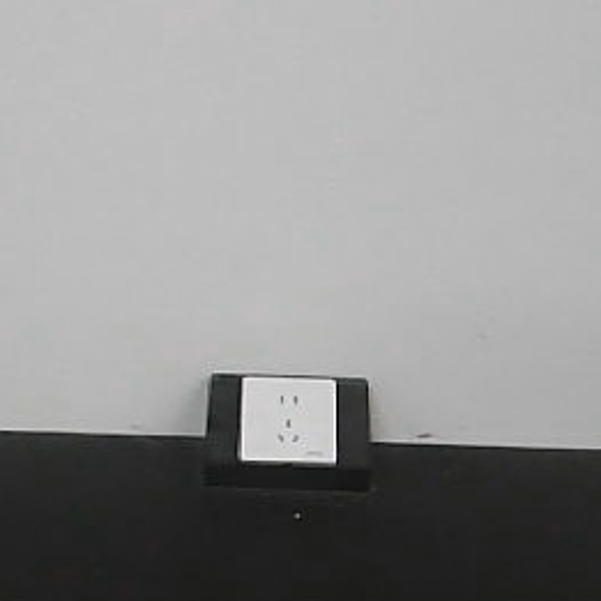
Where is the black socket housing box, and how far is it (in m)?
(265, 434), 0.998 m
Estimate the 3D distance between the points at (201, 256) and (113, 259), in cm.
7.8
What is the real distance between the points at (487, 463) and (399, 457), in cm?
8.0
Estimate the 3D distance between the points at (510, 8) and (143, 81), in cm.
30.3
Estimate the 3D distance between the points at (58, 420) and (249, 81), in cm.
36.7
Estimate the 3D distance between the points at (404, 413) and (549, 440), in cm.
13.9
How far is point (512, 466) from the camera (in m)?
1.042
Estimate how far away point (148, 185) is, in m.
0.983
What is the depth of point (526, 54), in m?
0.922
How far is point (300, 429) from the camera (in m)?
0.997
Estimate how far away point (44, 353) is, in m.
1.054
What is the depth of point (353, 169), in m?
0.963
